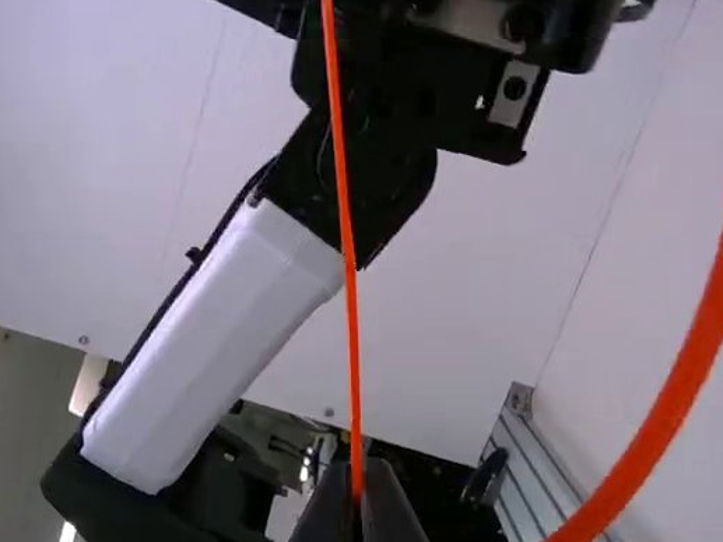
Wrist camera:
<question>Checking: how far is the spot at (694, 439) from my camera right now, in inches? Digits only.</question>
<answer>20.0</answer>
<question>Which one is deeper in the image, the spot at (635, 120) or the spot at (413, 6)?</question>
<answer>spot at (635, 120)</answer>
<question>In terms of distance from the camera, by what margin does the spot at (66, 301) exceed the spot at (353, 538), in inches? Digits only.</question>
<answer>28.7</answer>
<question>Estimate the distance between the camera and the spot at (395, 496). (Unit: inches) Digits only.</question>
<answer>3.0</answer>
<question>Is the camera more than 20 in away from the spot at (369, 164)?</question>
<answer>No.</answer>
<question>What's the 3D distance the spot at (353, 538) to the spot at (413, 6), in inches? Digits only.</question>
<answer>4.1</answer>
